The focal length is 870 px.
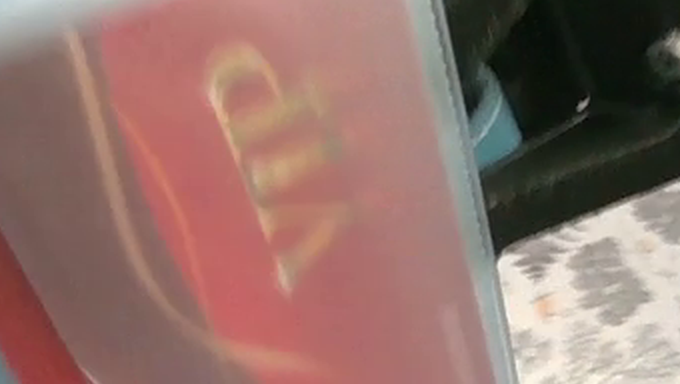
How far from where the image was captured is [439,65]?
101 millimetres

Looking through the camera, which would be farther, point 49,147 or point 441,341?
point 441,341

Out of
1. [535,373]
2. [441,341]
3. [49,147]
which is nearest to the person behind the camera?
[49,147]

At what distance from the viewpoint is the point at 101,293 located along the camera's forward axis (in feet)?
0.296

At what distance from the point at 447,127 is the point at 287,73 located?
2.2cm

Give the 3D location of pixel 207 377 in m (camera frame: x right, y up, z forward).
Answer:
(-0.015, -0.021, 0.099)

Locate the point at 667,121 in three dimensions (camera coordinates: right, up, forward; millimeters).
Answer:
(49, 11, 126)

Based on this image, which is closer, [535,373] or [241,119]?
[241,119]

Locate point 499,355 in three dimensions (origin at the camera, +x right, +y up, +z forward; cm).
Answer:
(2.2, -2.3, 11.9)

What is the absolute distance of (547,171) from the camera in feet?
0.407

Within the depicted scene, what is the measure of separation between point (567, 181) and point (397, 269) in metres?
0.033

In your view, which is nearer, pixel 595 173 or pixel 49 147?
pixel 49 147

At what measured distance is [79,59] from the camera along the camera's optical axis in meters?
0.083

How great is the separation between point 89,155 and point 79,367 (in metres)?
0.023

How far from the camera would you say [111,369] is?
0.307 ft

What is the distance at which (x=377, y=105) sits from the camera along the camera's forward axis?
0.323 ft

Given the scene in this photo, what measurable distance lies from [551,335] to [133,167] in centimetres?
48.4

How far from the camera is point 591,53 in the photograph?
0.420 feet

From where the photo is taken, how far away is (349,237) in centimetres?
10.2

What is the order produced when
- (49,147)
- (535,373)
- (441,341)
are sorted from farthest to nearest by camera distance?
(535,373), (441,341), (49,147)

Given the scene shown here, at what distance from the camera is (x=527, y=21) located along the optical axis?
0.130 metres

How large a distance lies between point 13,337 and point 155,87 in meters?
0.028
